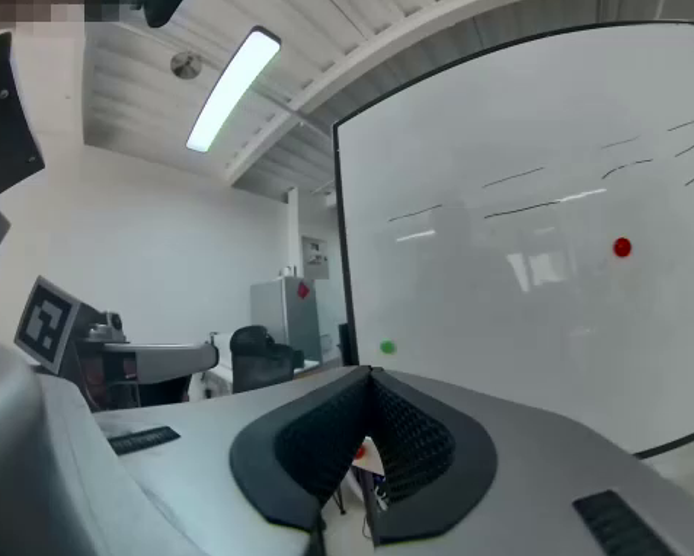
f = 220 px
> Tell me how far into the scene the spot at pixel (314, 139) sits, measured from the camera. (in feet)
8.2 ft
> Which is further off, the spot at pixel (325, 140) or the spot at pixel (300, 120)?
the spot at pixel (325, 140)
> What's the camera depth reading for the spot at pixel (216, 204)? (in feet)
9.1 ft
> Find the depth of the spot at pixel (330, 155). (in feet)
9.4 ft
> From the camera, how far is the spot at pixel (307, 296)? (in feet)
9.3 ft
